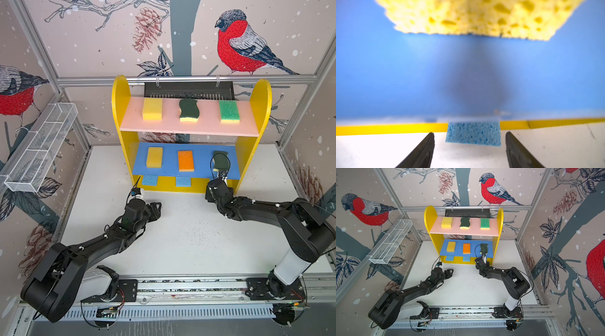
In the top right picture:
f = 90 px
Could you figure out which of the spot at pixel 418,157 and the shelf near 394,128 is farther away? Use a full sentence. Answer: In terms of distance to the camera, between the spot at pixel 418,157 and the shelf near 394,128 the larger belongs to the shelf near 394,128.
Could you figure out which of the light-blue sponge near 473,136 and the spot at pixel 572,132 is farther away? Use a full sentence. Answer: In terms of distance to the camera, between the light-blue sponge near 473,136 and the spot at pixel 572,132 the larger belongs to the spot at pixel 572,132.
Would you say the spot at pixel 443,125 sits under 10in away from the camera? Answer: Yes
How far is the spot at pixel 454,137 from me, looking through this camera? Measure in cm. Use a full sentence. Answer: In camera coordinates, the spot at pixel 454,137 has a depth of 12.9cm.
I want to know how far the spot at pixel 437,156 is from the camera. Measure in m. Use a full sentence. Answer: The z-distance from the camera to the spot at pixel 437,156 is 0.142m.
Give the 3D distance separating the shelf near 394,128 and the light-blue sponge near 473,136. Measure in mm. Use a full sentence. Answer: Between the shelf near 394,128 and the light-blue sponge near 473,136, the distance is 125mm.
